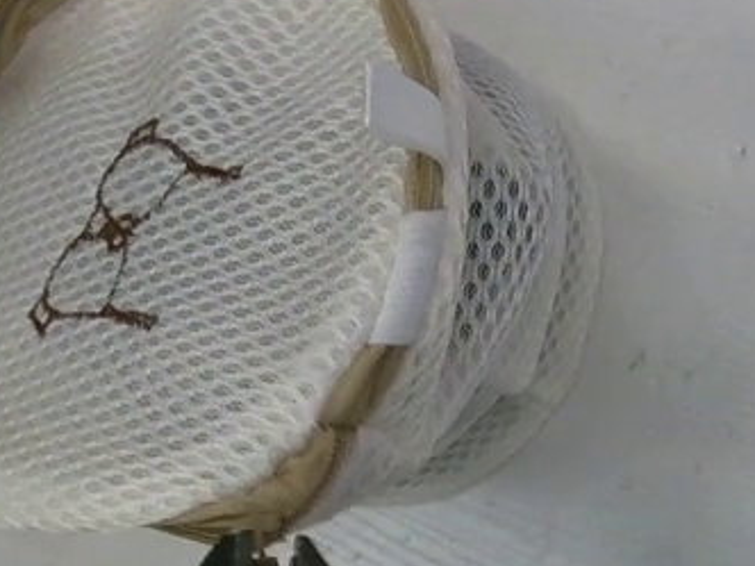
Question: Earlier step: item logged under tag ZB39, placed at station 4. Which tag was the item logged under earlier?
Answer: Tag ZB39

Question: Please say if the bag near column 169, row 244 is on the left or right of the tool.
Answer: Left

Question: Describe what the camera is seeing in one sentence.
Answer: A white mesh laundry bag with tan zipper trim and a brown embroidered bra outline sits on a white surface, with dark gripper tips just visible at the bottom edge.

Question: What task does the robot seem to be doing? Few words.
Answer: Handling a zippered mesh laundry bag

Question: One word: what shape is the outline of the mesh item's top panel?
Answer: Round

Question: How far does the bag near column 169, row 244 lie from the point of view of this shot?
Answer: 8in

